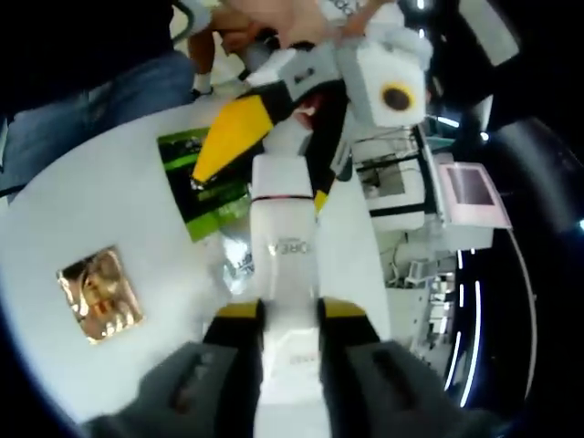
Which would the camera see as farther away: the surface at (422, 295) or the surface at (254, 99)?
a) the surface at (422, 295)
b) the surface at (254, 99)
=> a
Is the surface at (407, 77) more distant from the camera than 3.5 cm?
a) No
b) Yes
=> b
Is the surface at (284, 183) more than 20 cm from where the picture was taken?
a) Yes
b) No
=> b
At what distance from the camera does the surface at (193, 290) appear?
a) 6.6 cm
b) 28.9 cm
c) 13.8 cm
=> c
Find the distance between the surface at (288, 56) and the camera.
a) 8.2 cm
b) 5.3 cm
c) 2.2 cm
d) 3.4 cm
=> a
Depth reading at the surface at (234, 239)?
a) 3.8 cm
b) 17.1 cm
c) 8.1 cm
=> b
